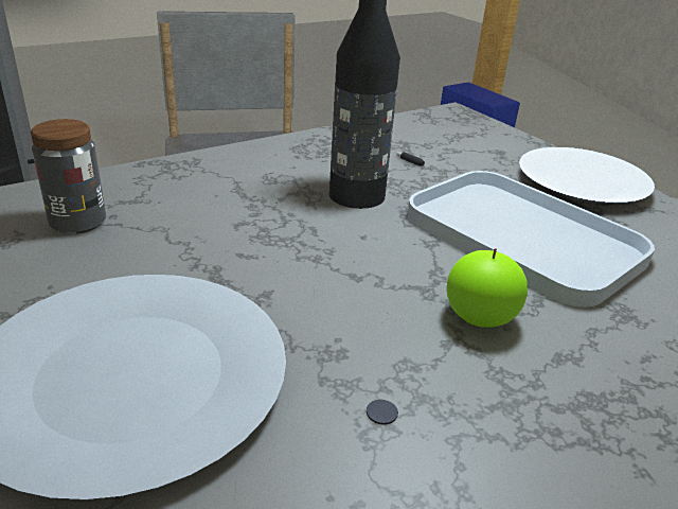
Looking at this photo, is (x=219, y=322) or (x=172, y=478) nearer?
(x=172, y=478)

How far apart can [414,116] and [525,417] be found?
0.718m

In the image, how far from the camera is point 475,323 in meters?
0.584

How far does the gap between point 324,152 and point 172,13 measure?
3.827 feet

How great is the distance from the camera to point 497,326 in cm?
58.5

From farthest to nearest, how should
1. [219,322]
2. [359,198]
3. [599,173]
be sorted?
[599,173]
[359,198]
[219,322]

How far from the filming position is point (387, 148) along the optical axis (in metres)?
0.771

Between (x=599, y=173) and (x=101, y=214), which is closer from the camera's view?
(x=101, y=214)

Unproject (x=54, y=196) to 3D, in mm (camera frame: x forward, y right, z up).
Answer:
(672, -312, 63)

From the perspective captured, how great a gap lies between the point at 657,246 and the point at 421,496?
19.66 inches

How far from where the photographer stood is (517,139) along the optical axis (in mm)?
1041

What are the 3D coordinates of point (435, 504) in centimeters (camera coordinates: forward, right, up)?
(43.0, 6.8, -17.5)

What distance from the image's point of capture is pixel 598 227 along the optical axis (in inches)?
30.43

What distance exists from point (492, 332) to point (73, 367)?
0.381 meters

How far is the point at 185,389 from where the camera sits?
19.81 inches

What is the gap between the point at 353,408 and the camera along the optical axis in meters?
0.501

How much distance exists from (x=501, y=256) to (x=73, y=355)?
1.301 feet

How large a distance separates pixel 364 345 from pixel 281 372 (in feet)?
0.309

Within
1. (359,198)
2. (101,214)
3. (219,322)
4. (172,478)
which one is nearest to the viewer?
(172,478)

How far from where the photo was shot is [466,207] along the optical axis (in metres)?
0.811

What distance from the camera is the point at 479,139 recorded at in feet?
3.383

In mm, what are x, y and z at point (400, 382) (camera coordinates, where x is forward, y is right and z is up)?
(530, 54, -110)

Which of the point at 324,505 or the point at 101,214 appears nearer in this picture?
the point at 324,505
